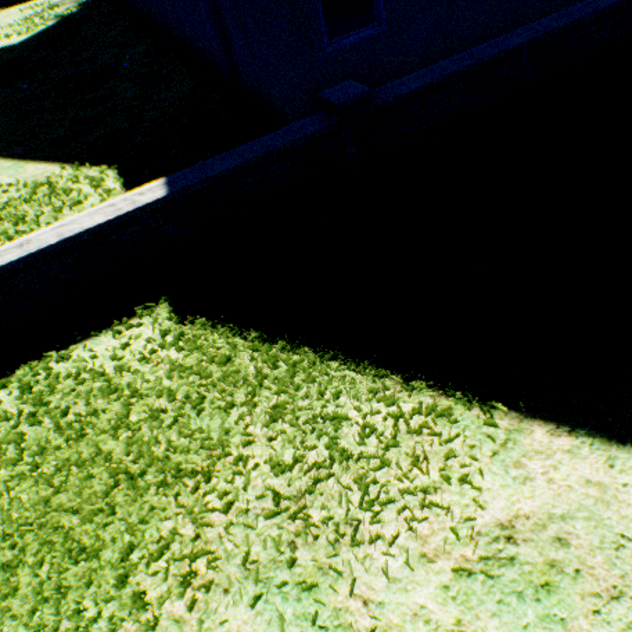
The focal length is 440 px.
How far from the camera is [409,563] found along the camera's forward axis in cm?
248

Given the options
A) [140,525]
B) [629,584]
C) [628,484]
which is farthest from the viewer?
[140,525]

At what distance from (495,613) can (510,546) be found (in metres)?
0.36

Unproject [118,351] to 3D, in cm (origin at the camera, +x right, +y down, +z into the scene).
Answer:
(-186, 35, 430)

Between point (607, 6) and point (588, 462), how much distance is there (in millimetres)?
6112

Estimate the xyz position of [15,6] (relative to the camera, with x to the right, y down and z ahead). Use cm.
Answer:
(-1545, -1597, 2441)

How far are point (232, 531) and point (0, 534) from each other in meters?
1.78

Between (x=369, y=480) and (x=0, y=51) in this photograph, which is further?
(x=0, y=51)

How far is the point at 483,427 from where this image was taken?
299cm

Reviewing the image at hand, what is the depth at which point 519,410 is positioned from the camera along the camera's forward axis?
118 inches

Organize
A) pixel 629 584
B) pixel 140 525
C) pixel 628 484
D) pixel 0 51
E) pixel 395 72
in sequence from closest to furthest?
pixel 629 584, pixel 628 484, pixel 140 525, pixel 395 72, pixel 0 51

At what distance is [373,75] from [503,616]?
284 inches

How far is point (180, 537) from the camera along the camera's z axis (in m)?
2.96

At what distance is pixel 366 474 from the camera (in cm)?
291

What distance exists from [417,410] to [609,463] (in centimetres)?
122

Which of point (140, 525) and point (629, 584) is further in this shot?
point (140, 525)

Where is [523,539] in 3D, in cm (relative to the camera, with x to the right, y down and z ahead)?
(121, 131, 247)

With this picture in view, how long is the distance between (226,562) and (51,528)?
1.35 m

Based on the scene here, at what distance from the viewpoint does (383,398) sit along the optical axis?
3.27 meters

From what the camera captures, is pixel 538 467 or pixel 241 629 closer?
pixel 241 629

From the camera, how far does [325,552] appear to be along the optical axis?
102 inches

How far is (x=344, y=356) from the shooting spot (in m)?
3.62

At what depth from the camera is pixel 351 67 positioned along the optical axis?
6859mm
